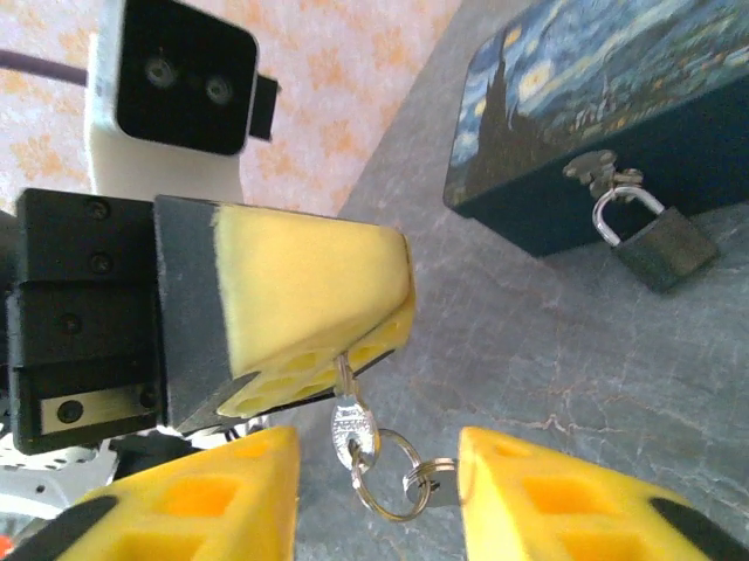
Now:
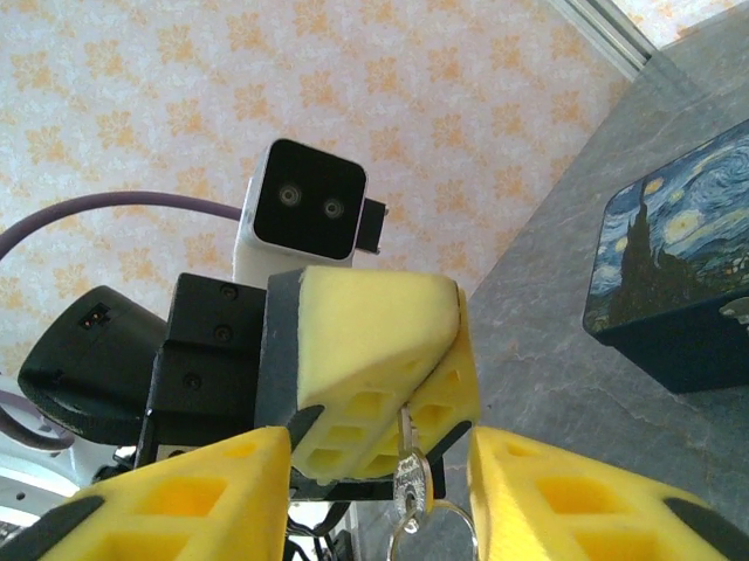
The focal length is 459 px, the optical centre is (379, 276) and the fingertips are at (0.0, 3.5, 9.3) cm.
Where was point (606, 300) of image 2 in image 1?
[464, 171]
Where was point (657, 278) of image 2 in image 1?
[509, 142]
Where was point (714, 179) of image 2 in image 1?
[567, 22]
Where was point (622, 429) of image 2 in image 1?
[489, 298]
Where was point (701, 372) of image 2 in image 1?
[556, 234]
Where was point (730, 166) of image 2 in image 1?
[583, 5]
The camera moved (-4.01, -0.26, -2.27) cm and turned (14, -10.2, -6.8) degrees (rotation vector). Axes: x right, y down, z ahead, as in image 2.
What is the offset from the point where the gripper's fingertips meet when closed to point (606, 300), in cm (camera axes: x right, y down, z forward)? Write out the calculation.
In image 1: (464, 171)
Lens distortion: small
With the camera's turn undone = (464, 171) rotated by (-14, 10.2, 6.8) degrees = (555, 299)
Disparity in x = 555 - 606 = -51 px
Pixels from centre = 555 - 379 = 176 px
Depth = (focal length * move right - pixels from centre * move ahead) / disparity = (459 * (-4.01) - 176 * (-2.27)) / (-51) = (-1840.59 - (-399.52)) / (-51) = -1441.07 / (-51) = 28.3 cm
Right of the camera ≈ 14.1 cm
Down from the camera ≈ 1.5 cm
Offset = (right, down, depth) - fingertips = (14.1, 1.5, 28.3) - (0.0, 3.5, 9.3) = (14.1, -2.0, 19.0) cm
Between the fingers? no
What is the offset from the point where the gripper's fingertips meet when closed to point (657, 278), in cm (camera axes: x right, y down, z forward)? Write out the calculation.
In image 1: (509, 142)
Lens distortion: small
With the camera's turn undone = (509, 142) rotated by (-14, 10.2, 6.8) degrees = (605, 274)
Disparity in x = 605 - 657 = -52 px
Pixels from centre = 605 - 379 = 226 px
Depth = (focal length * move right - pixels from centre * move ahead) / disparity = (459 * (-4.01) - 226 * (-2.27)) / (-52) = (-1840.59 - (-513.02)) / (-52) = -1327.57 / (-52) = 25.5 cm
Right of the camera ≈ 15.6 cm
Down from the camera ≈ 0.1 cm
Offset = (right, down, depth) - fingertips = (15.6, 0.1, 25.5) - (0.0, 3.5, 9.3) = (15.6, -3.4, 16.2) cm
Between the fingers? no
